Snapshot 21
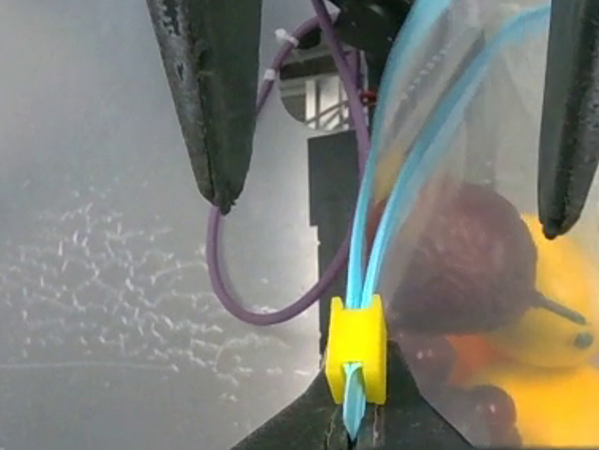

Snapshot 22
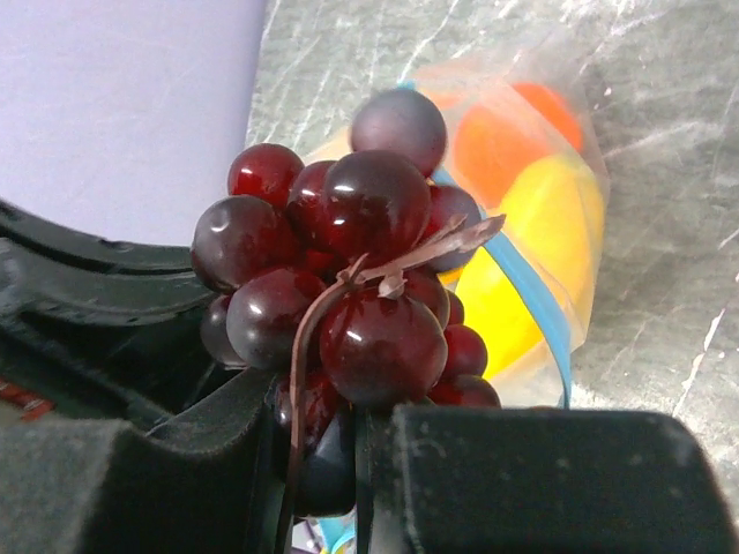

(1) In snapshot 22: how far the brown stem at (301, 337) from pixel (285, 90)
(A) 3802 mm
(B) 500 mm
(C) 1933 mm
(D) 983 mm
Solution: (B) 500 mm
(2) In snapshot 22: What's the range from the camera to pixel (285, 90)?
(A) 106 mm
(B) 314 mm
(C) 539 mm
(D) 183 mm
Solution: (C) 539 mm
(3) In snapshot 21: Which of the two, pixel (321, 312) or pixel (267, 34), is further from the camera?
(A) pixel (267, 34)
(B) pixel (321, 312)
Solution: (A) pixel (267, 34)
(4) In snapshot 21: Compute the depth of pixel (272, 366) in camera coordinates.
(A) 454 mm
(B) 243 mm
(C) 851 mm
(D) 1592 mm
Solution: (A) 454 mm
